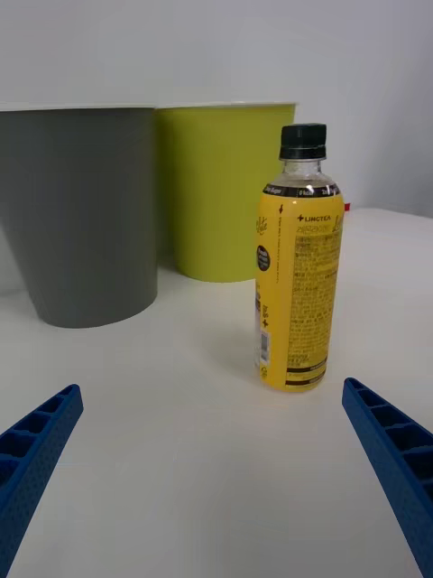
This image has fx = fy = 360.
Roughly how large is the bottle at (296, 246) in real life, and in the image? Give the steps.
True size ≈ 20.1 cm
Edges: (281, 389), (310, 125)
Size in the image = √((310 − 281)² + (389 − 125)²) = 266 px
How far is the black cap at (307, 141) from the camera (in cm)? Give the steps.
True size ≈ 2.9 cm
Edges: (280, 141), (325, 141)
Size in the image = 325 − 280 = 45 px
Depth = focal length × true size ÷ size in the image = 360 × 2.9 ÷ 45 = 23.2 cm
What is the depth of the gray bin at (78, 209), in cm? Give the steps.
True size ≈ 22.8 cm
Edges: (75, 109), (79, 327)
Size in the image = √((79 − 75)² + (327 − 109)²) = 218 px
Depth = focal length × true size ÷ size in the image = 360 × 22.8 ÷ 218 = 37.7 cm
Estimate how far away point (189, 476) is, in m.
0.225
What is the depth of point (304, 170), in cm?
23.6
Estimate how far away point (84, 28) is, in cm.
45.5
